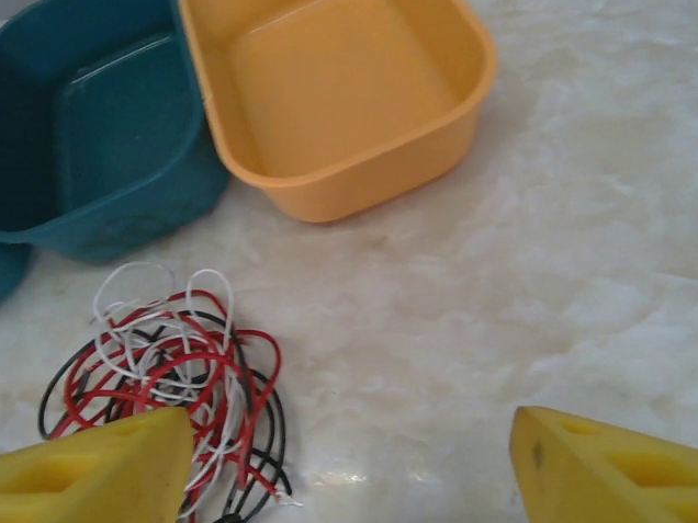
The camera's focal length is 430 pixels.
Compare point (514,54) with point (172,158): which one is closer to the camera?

Point (172,158)

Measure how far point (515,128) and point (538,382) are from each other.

~164 millimetres

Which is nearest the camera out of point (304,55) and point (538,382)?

Point (538,382)

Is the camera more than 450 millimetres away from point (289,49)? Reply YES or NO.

NO

